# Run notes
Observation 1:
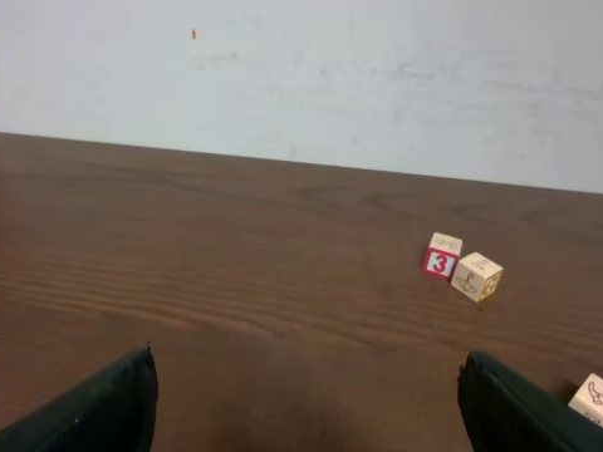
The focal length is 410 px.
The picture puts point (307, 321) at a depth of 34 cm.
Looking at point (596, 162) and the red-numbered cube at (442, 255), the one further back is point (596, 162).
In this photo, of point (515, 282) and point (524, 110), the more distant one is point (524, 110).
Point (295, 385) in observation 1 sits 28 cm from the camera.
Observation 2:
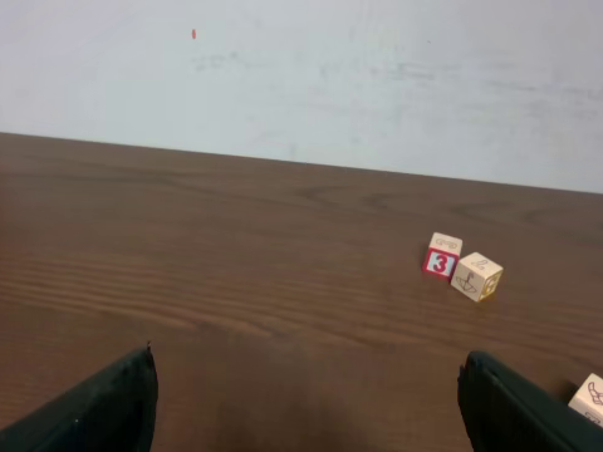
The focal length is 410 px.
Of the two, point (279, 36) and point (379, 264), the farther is point (279, 36).
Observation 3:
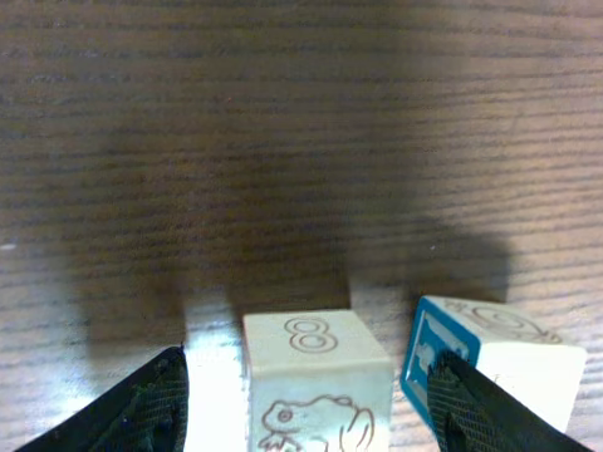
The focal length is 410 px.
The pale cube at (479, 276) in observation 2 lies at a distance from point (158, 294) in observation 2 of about 28 cm.
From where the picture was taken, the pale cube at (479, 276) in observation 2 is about 36 cm away.
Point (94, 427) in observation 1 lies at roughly 7 cm from the camera.
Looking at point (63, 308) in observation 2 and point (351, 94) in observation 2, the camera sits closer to point (63, 308) in observation 2.
